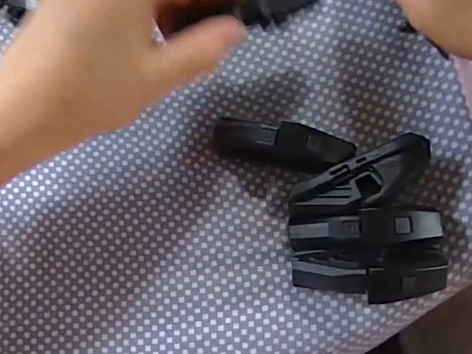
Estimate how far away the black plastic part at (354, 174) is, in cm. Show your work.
Opposite edges: (290, 217), (430, 151)
Actual size ≈ 7.9 cm
Size in pixels = √((430 - 290)² + (217 - 151)²) = 155 px
Focal length ≈ 450 px
Distance from the camera = focal length · actual size / size in pixels = 450 · 7.9 / 155 = 22.9 cm
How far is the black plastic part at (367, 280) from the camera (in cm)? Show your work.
Opposite edges: (292, 280), (448, 274)
Actual size ≈ 7.6 cm
Size in pixels = √((448 - 292)² + (280 - 274)²) = 156 px
Distance from the camera = focal length · actual size / size in pixels = 450 · 7.6 / 156 = 21.9 cm
